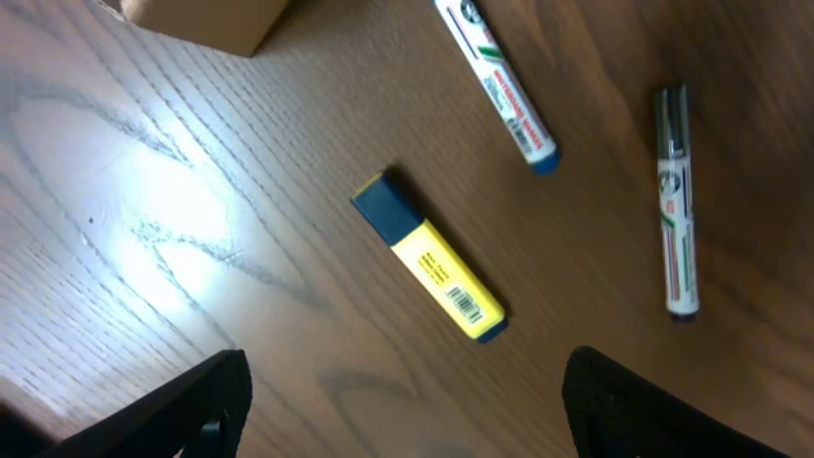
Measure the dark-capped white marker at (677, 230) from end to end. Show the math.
Actual size ≈ 13.3 cm
Edges: (670, 87), (683, 320)
Apparent size = √((683 − 670)² + (320 − 87)²) = 233 px
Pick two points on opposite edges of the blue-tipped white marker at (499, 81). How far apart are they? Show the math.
Actual size ≈ 1.6 cm
Edges: (485, 90), (514, 73)
Apparent size = √((514 − 485)² + (90 − 73)²) = 34 px
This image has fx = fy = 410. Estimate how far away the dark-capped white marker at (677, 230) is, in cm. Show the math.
Distance from the camera = focal length × actual size ÷ apparent size = 410 × 13.3 ÷ 233 = 23.4 cm
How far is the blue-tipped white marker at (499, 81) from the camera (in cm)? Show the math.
Distance from the camera = focal length × actual size ÷ apparent size = 410 × 1.6 ÷ 34 = 19.3 cm
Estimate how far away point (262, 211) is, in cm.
22.7
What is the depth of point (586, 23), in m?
0.204
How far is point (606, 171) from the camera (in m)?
0.227
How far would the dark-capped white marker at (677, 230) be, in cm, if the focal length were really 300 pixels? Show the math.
Distance from the camera = focal length × actual size ÷ apparent size = 300 × 13.3 ÷ 233 = 17.1 cm
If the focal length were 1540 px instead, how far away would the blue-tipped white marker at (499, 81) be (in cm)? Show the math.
Distance from the camera = focal length × actual size ÷ apparent size = 1540 × 1.6 ÷ 34 = 72.5 cm
